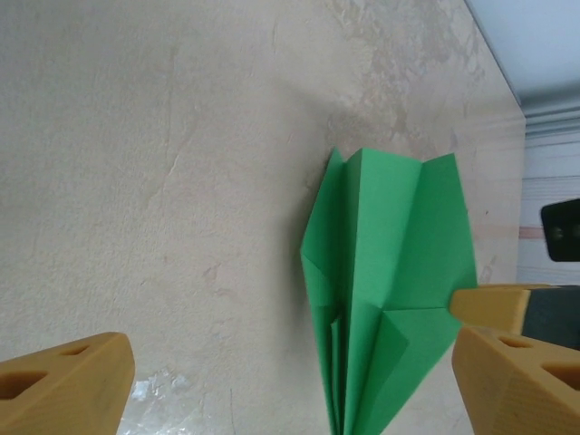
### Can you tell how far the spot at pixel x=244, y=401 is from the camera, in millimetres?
207 mm.

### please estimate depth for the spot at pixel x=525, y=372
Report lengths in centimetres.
6.7 cm.

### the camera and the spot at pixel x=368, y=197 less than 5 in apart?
No.

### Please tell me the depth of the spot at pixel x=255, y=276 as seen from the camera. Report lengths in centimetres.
21.2 cm.

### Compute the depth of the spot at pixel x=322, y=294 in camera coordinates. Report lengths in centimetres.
22.4 cm.

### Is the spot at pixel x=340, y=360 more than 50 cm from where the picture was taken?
No.

